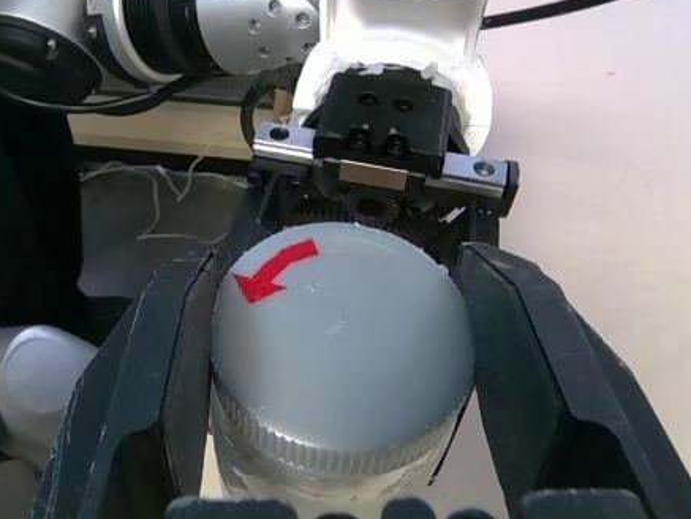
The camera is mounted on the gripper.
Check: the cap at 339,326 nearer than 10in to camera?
yes
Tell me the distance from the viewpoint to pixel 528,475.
The camera is 3.6in from pixel 528,475.
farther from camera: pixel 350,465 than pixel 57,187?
no
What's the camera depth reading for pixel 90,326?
Close to 43.1in.
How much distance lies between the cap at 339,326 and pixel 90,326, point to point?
approx 42.6in
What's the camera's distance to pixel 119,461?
Maybe 2.9in.
